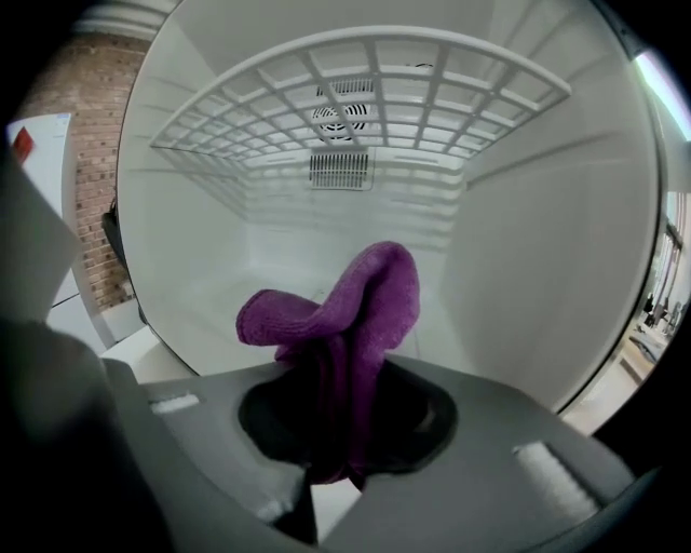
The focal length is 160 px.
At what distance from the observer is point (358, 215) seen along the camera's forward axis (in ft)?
0.753

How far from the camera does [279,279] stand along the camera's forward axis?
0.868 ft

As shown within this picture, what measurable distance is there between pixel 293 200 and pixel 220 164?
0.451ft

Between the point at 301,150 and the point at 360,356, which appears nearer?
the point at 360,356

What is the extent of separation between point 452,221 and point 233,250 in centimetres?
35.6

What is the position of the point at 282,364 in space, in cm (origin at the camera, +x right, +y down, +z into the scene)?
(-3.4, 4.6, 7.3)

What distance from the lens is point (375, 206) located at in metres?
0.221

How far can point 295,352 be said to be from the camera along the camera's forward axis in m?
0.087

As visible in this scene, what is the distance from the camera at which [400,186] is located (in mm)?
203

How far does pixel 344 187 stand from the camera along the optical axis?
222 millimetres

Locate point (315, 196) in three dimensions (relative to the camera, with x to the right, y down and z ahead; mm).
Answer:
(-51, -119, 236)

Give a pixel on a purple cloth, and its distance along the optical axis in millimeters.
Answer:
(347, 313), 81 millimeters

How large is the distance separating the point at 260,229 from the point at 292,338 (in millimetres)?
265

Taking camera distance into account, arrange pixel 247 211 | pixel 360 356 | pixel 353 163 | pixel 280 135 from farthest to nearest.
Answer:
pixel 247 211, pixel 353 163, pixel 280 135, pixel 360 356

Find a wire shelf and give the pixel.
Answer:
[366, 98]

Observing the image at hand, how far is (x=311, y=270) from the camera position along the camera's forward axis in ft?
0.874

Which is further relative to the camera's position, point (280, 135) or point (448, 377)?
point (280, 135)

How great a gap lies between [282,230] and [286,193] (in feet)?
0.205

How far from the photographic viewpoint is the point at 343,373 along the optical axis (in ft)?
0.269
